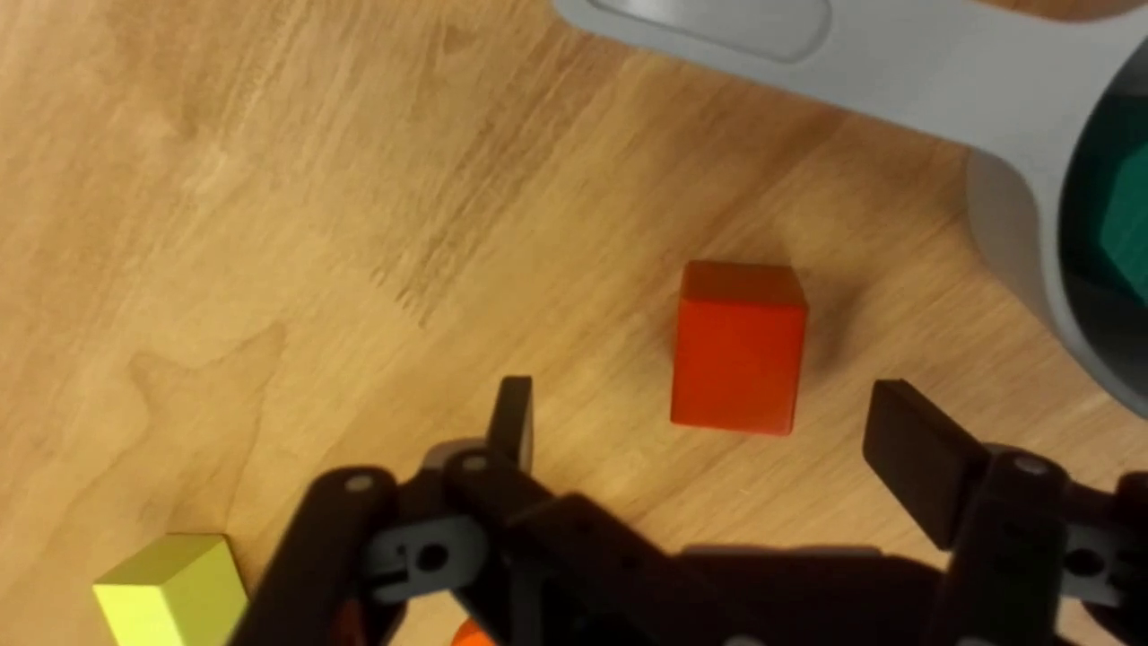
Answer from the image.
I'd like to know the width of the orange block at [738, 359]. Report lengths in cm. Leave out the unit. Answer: 2.7
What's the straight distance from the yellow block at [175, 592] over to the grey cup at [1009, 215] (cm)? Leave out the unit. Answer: 26.3
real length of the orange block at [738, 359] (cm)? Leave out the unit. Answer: 4.3
